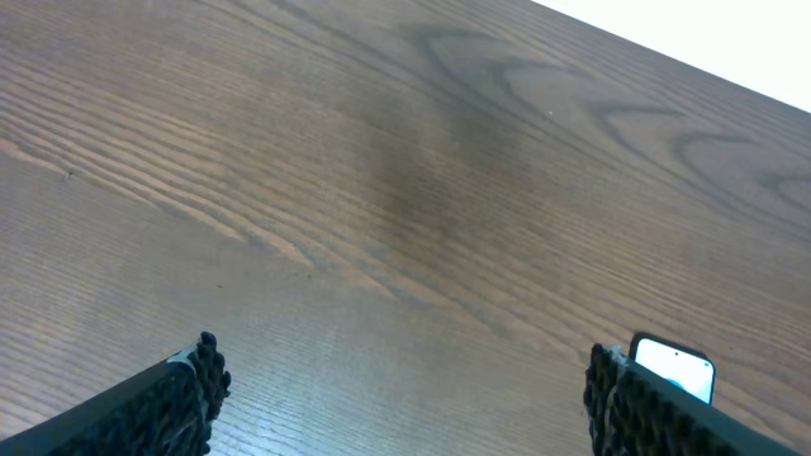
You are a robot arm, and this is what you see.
Q1. Quick check: fingertips to the phone, along the approach axis, how far? In meters, please. Number only.
A1. 0.198

Q2. how far sideways is the phone from the tool tip
In meters, please.
A2. 0.232 to the right

